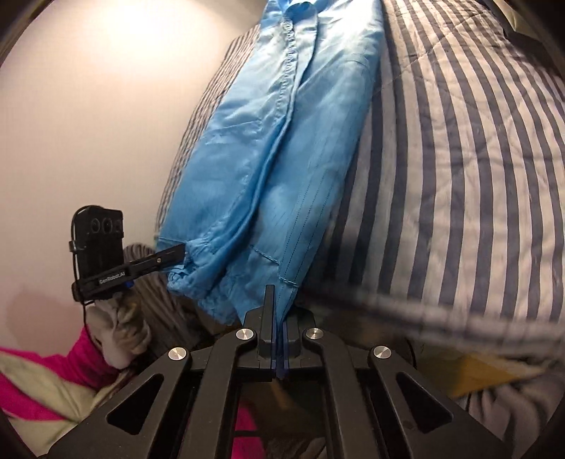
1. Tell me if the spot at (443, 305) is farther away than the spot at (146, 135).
no
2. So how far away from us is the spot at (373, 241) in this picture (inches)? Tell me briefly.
5 inches.
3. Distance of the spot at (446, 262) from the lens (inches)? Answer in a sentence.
It's roughly 4 inches from the lens.
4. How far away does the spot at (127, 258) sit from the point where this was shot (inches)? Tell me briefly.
17 inches or so.
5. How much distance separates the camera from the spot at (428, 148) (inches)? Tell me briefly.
4 inches or so.
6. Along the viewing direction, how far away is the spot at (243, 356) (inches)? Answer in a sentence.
I'd say 3 inches.
